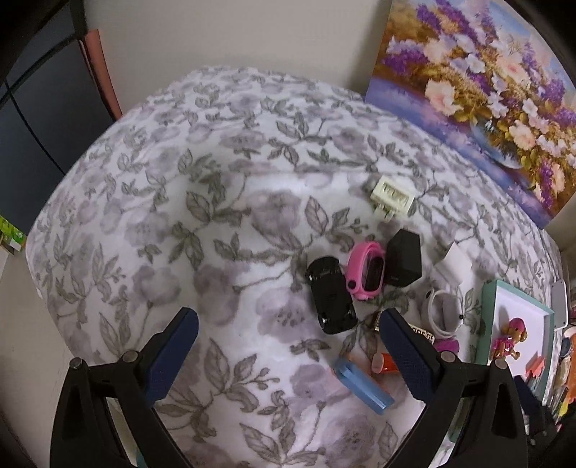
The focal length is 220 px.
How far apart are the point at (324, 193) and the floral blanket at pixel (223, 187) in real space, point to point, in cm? It comes to 12.6 cm.
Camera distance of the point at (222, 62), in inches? Maybe 17.6 in.
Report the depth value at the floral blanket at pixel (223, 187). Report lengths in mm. It's about 263 mm away.
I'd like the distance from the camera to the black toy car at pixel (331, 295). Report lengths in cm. Around 19.3 cm.
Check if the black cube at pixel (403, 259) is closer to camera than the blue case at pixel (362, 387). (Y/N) N
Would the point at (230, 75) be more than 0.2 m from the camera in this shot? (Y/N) Y
